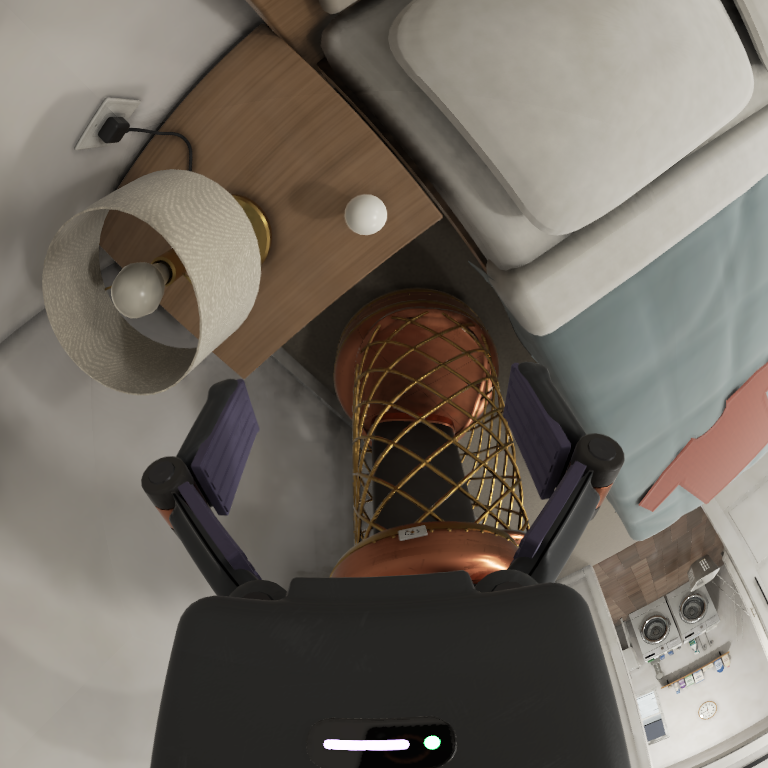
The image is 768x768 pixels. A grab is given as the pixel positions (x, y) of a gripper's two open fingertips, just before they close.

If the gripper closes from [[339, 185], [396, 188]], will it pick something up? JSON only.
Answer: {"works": false, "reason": "misses"}

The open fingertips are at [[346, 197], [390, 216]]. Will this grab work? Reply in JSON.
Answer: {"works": true}

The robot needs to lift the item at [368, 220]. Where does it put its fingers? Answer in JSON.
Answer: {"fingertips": [[337, 211], [393, 215]]}

